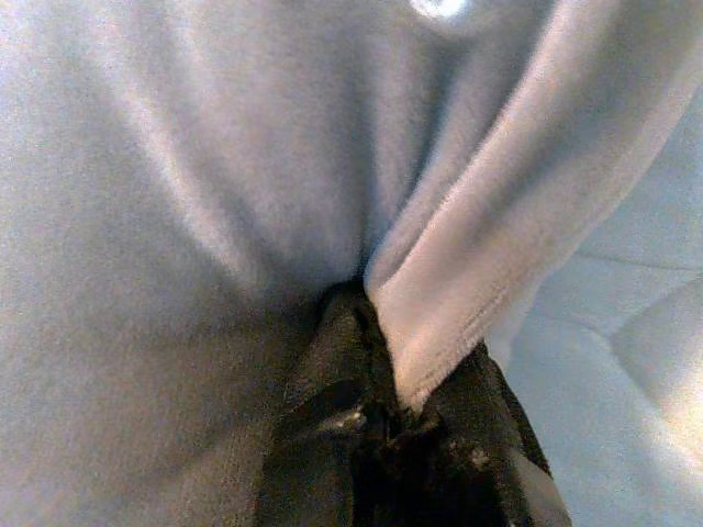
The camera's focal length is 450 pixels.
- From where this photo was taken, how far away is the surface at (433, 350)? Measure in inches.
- Approximately 2.6 inches
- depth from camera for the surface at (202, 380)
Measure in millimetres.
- Approximately 81 millimetres
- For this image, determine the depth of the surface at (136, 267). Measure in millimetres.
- Approximately 74 millimetres
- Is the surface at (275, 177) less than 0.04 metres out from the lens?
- No
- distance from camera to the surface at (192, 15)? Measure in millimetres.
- Approximately 67 millimetres
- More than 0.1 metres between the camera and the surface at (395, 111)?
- No
